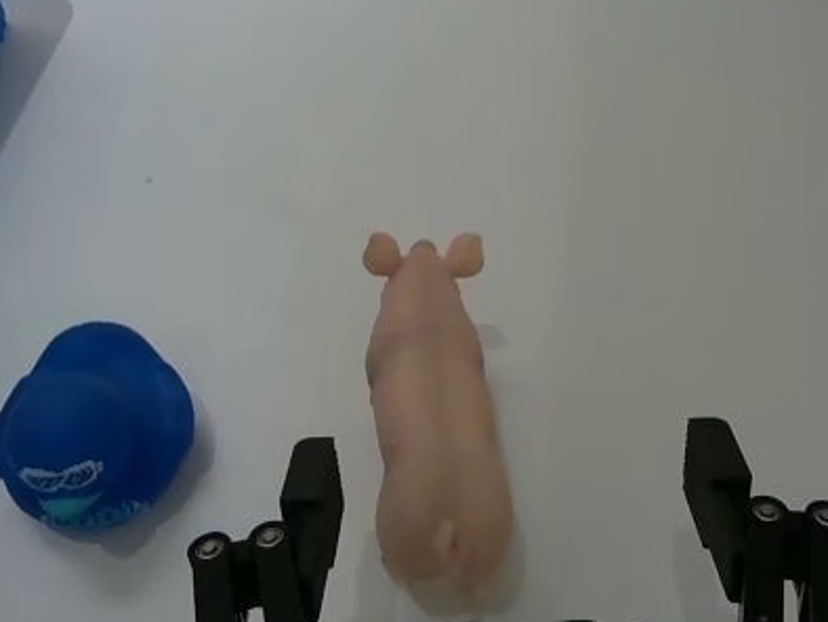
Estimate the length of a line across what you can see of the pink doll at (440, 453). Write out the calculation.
True size ~ 9.1 cm
Opposite edges: (424, 241), (451, 595)
Size in pixels = sqrt((451 - 424)**2 + (595 - 241)**2) = 355 px
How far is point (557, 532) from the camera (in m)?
0.219
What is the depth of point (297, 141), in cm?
28.7
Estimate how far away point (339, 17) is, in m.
0.327
